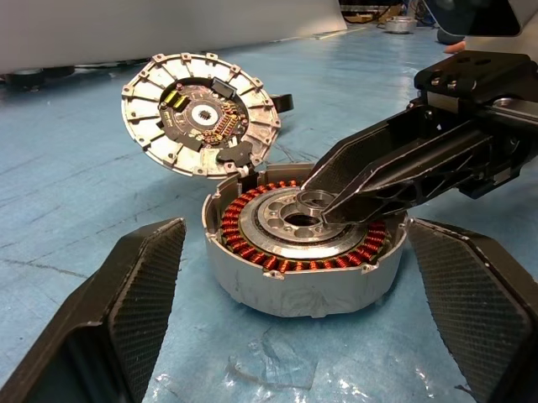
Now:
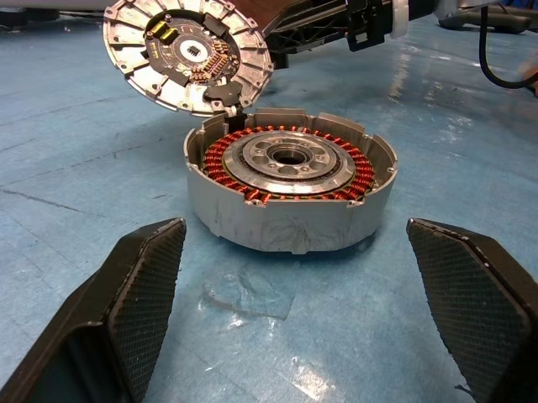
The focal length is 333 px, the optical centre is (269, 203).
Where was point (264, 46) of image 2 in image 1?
[270, 103]
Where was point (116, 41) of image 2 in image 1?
[133, 116]
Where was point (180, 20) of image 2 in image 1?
[190, 87]
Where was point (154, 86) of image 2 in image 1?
[170, 155]
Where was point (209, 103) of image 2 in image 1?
[222, 165]
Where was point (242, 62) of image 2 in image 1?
[251, 121]
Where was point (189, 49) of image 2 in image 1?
[200, 114]
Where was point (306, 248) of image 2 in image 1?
[325, 311]
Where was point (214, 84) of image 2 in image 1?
[226, 145]
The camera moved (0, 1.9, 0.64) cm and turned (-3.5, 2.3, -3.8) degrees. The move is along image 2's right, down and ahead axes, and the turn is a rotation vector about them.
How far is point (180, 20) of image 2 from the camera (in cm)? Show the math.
In image 1: (190, 87)
Lens distortion: small
Corrected for the turn = (190, 87) rotated by (3.5, -2.3, 3.8) degrees = (182, 57)
Parallax in y = 57 - 20 = 37 px
Pixels from centre = 57 - 203 = -146 px
Depth = (focal length × move down - pixels from centre × move ahead) / parallax = (333 × 1.9 - (-146) × 0.64) / 37 = (632.7 - (-93.44)) / 37 = 726.14 / 37 = 19.6 cm
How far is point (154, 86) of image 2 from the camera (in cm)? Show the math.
In image 1: (170, 155)
Lens distortion: small
Corrected for the turn = (170, 155) rotated by (3.5, -2.3, 3.8) degrees = (158, 126)
Parallax in y = 126 - 86 = 40 px
Pixels from centre = 126 - 203 = -77 px
Depth = (focal length × move down - pixels from centre × move ahead) / parallax = (333 × 1.9 - (-77) × 0.64) / 40 = (632.7 - (-49.28)) / 40 = 681.98 / 40 = 17.0 cm
